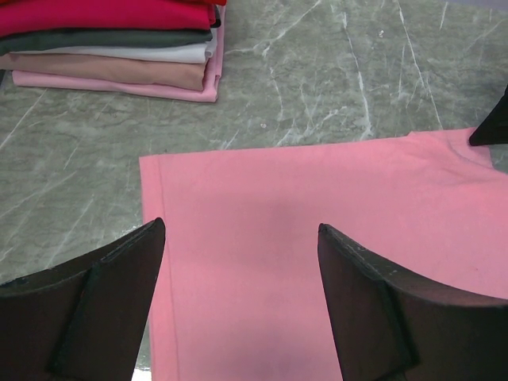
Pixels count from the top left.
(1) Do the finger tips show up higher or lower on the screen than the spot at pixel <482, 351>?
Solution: higher
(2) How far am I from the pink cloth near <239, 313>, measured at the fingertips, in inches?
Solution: 8
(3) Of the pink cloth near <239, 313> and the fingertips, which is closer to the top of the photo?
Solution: the fingertips
